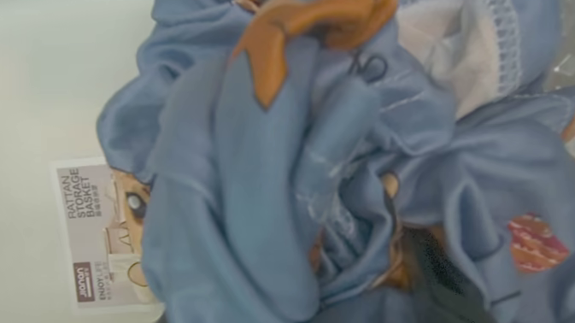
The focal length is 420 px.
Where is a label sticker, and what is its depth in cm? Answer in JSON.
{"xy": [99, 191], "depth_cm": 15.7}
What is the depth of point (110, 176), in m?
0.16
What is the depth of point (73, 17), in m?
0.15
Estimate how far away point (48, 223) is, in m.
0.16
